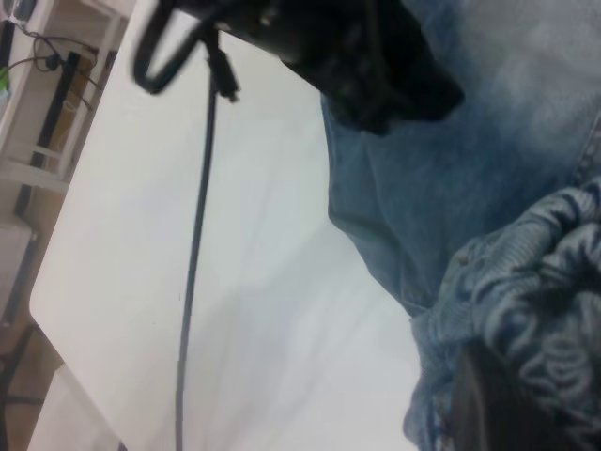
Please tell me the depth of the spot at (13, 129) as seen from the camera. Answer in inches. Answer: Looks like 63.4 in.
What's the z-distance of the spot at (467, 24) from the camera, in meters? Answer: The camera is 0.364 m from the spot at (467, 24).
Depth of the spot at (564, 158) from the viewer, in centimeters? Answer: I'd say 30.4 cm.
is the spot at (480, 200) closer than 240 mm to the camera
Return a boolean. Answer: False
